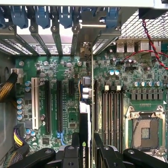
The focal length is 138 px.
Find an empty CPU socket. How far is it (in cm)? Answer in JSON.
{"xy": [146, 133], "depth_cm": 25.2}
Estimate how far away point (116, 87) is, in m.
0.233
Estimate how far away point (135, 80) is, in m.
0.251
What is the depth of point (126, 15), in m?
0.135
